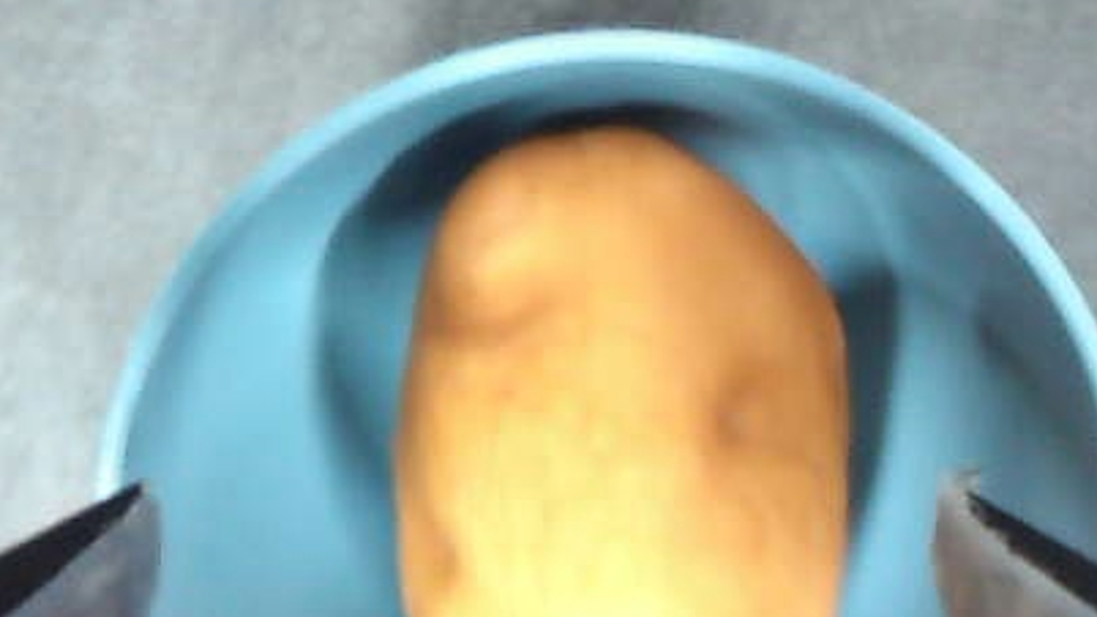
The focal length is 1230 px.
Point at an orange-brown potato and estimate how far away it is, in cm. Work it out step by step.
Location: (620, 484)
Endpoints: (395, 464), (846, 523)
Span in the image = √((846 − 395)² + (523 − 464)²) = 455 px
Real span ≈ 5.4 cm
Distance from the camera = focal length × real span / span in the image = 1230 × 5.4 / 455 = 14.6 cm
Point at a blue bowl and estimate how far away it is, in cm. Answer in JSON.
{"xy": [230, 525], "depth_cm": 16.3}
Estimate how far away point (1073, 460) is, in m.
0.146
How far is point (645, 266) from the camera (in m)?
0.137
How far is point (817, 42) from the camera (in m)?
0.191
